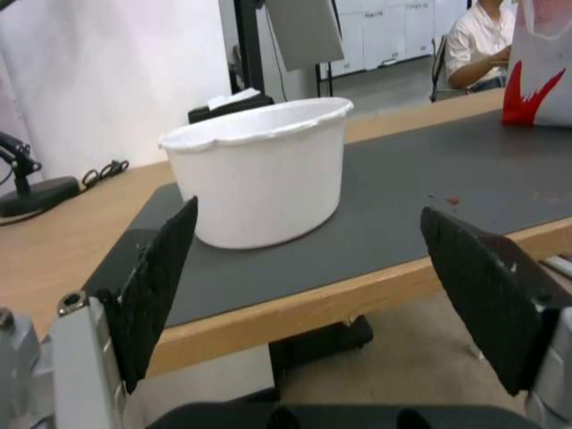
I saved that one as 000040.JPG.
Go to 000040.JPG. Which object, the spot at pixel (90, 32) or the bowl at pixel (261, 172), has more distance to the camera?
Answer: the spot at pixel (90, 32)
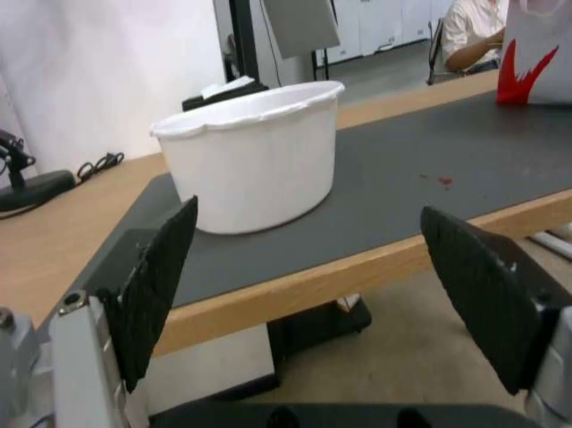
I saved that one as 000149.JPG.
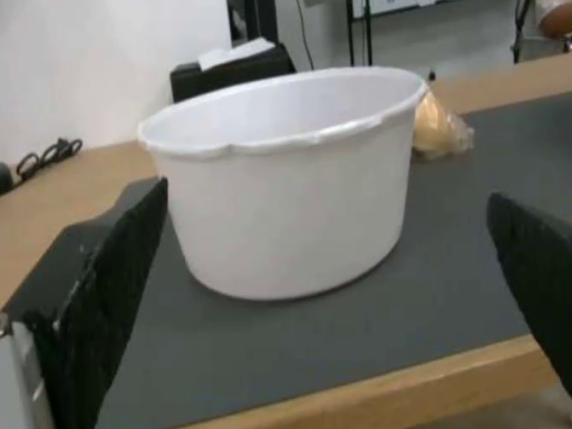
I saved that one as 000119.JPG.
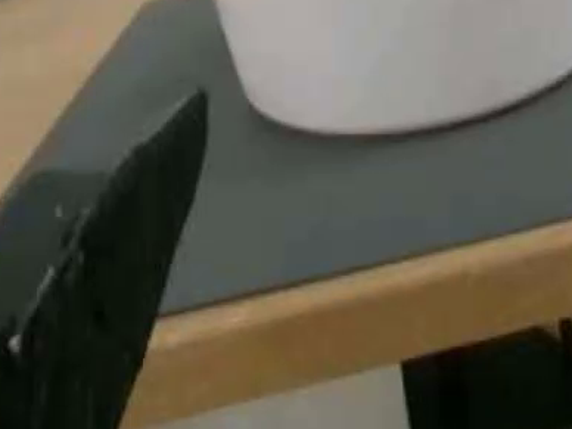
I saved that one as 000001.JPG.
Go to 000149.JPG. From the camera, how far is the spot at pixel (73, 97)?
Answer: 0.749 m
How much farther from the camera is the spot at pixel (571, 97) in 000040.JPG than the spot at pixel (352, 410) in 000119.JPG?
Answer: 0.217 m
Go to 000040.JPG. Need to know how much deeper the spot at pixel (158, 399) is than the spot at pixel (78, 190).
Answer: 0.395 m
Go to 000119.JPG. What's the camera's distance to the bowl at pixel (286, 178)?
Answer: 0.255 m
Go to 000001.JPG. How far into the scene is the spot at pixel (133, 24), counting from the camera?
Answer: 0.567 m
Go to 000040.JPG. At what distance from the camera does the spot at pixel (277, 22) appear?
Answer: 1.888 m
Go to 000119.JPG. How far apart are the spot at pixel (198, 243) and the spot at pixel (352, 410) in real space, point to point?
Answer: 0.136 m
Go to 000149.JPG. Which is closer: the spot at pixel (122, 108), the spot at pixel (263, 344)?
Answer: the spot at pixel (122, 108)
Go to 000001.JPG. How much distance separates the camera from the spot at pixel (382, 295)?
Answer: 0.244 m
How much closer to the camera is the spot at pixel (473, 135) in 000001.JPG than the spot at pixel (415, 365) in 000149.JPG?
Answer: 0.810 m
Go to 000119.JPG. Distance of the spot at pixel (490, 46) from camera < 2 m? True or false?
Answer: false
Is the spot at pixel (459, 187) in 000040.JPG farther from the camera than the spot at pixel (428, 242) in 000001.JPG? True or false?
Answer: true
